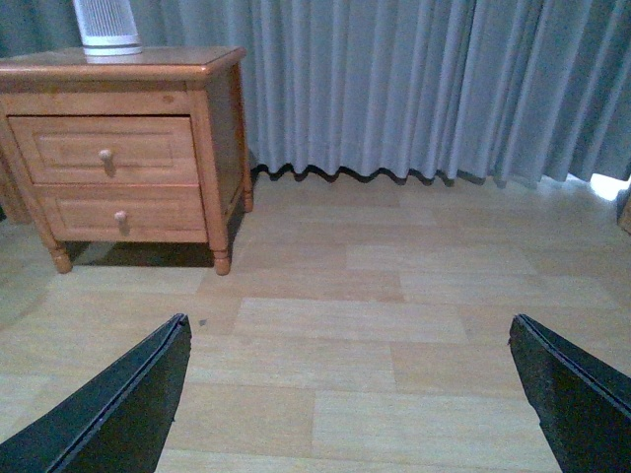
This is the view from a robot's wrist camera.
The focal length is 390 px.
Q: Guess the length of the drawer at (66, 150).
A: Roughly 14.2 inches.
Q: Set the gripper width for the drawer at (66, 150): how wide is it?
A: Roughly 5.3 inches.
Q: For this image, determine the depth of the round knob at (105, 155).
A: Roughly 31.6 inches.
